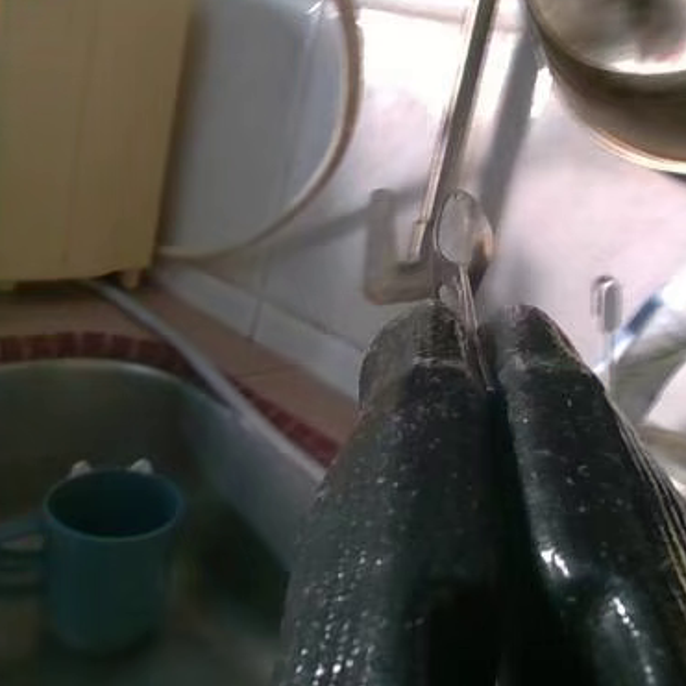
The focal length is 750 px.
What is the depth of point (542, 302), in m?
0.466
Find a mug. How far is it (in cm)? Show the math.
Position in the image: (98, 546)
Edges: (65, 645), (95, 470)
Span in the image = √((95 − 65)² + (645 − 470)²) = 178 px
Physical span ≈ 10.8 cm
Distance from the camera = focal length × physical span ÷ span in the image = 750 × 10.8 ÷ 178 = 45.5 cm
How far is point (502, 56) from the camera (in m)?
0.472
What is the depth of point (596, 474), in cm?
6.2
